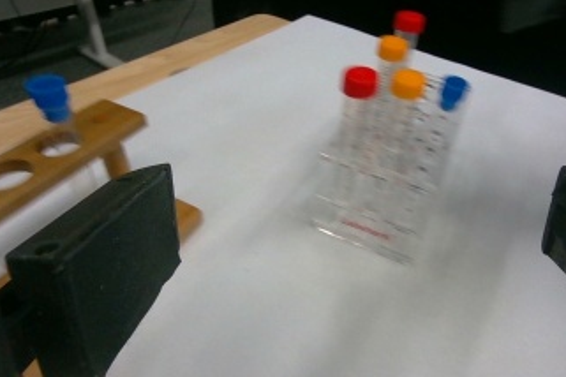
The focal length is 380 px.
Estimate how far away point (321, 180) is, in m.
0.333
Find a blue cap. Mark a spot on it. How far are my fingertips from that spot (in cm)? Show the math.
Where the fingertips would meet: pixel (359, 188), depth ≈ 11.2 cm
Blue cap: pixel (44, 87), depth ≈ 18.5 cm
Ahead = object depth - fingertip depth = 18.5 - 11.2 = 7.3 cm
Right of the fingertips ≈ -14.7 cm
Down from the fingertips ≈ -4.5 cm
Total distance = √(ahead² + right² + down²) = √(7.3² + (-14.7)² + (-4.5)²) = 17.0 cm
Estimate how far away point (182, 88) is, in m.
0.423
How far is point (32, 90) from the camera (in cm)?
18.1
